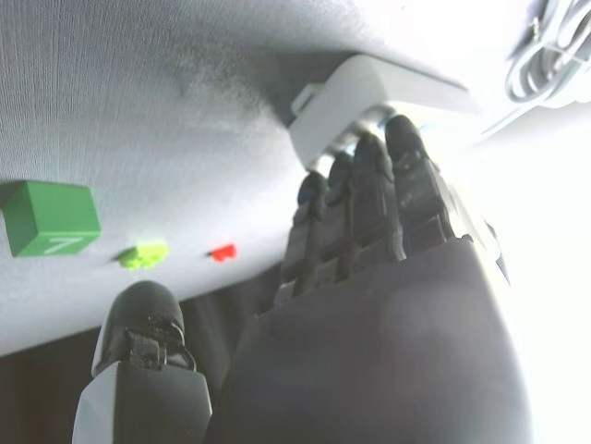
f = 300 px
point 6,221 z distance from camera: 14.2 cm
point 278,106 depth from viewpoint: 17.1 cm
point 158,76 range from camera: 11.8 cm
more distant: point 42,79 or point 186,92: point 186,92
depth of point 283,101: 16.7 cm
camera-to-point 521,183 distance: 49.4 cm
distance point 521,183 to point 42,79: 59.0 cm
